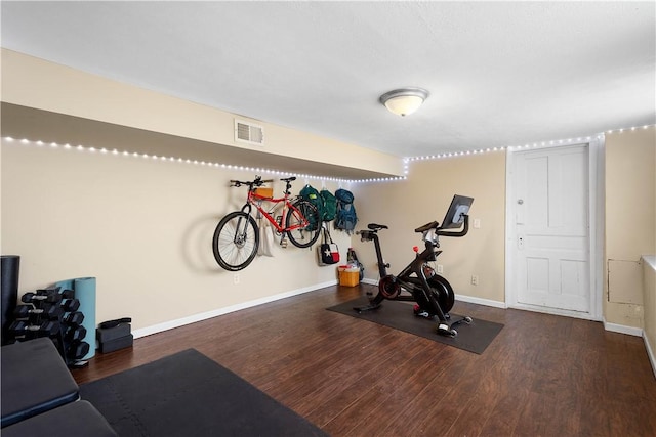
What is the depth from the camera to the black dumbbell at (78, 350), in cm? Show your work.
Edges: (66, 350), (89, 350)
Real size parallel to the image plane ≈ 20.1 cm
Size in the image = 89 - 66 = 23 px
Focal length ≈ 300 px
Distance from the camera = focal length * real size / size in the image = 300 * 20.1 / 23 = 262.2 cm
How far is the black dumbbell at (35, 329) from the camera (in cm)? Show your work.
Edges: (10, 328), (59, 329)
Real size parallel to the image plane ≈ 39.2 cm
Size in the image = sqrt((59 - 10)^2 + (329 - 328)^2) = 49 px
Distance from the camera = focal length * real size / size in the image = 300 * 39.2 / 49 = 240.0 cm
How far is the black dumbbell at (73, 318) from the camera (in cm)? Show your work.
Edges: (63, 316), (84, 318)
Real size parallel to the image plane ≈ 18.5 cm
Size in the image = sqrt((84 - 63)^2 + (318 - 316)^2) = 21 px
Distance from the camera = focal length * real size / size in the image = 300 * 18.5 / 21 = 264.3 cm
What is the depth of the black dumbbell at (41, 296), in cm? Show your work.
Edges: (21, 297), (61, 296)
Real size parallel to the image plane ≈ 33.9 cm
Size in the image = sqrt((61 - 21)^2 + (297 - 296)^2) = 40 px
Distance from the camera = focal length * real size / size in the image = 300 * 33.9 / 40 = 254.2 cm
